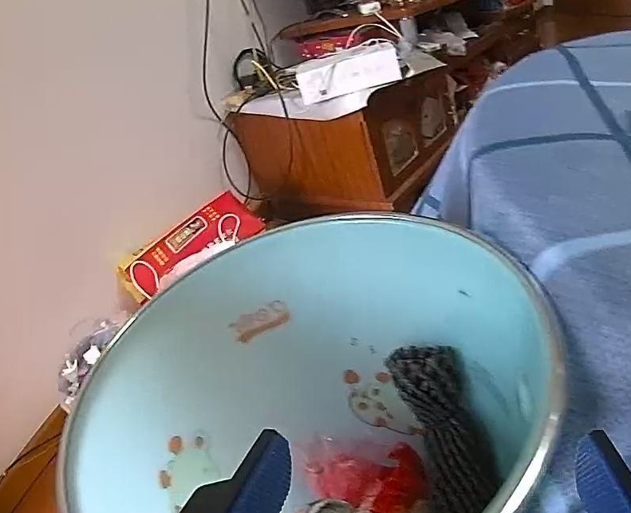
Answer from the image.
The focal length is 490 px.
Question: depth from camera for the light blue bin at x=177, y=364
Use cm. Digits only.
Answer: 27.5

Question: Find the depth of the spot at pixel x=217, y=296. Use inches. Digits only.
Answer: 11.2

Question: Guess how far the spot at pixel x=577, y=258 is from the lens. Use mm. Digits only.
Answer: 169

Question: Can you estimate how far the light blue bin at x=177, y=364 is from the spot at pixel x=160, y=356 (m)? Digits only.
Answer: 0.012

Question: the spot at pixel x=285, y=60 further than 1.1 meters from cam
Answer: yes

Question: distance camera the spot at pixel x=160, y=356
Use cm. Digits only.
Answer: 26.7

